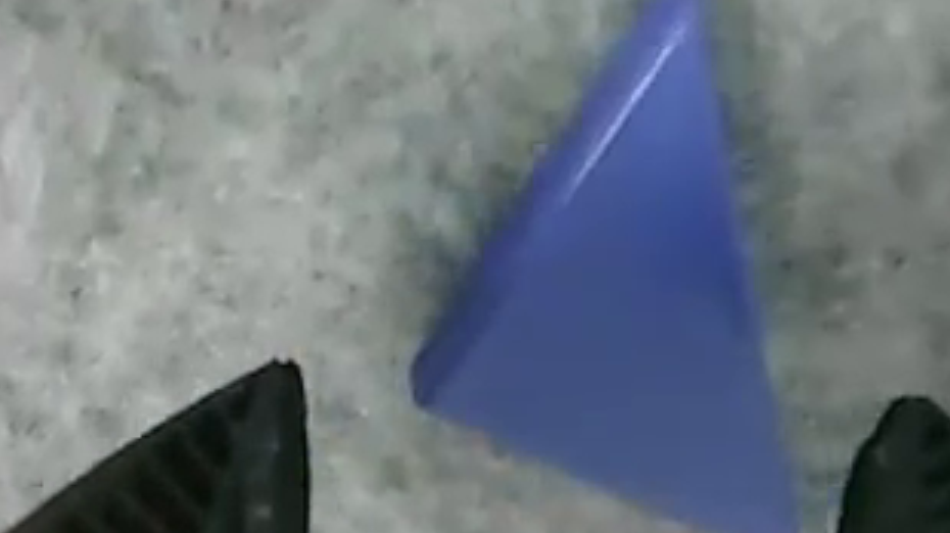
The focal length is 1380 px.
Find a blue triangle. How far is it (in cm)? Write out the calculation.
Pixel: (617, 286)
Edges: (437, 323), (745, 266)
Size in the image = √((745 - 437)² + (323 - 266)²) = 313 px
Real size ≈ 3.1 cm
Depth = focal length · real size / size in the image = 1380 · 3.1 / 313 = 13.7 cm
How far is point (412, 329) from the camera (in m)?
0.144
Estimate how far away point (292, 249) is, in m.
0.140
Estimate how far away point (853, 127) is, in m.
0.137
